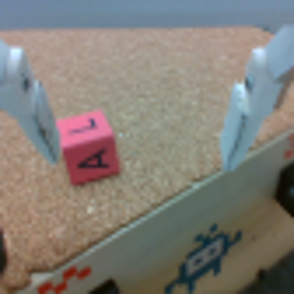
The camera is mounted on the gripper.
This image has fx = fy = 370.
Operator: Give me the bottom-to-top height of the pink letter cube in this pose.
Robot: Its top is 3.6 centimeters up.
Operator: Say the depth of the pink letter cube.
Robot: Estimated at 24.5 centimeters.
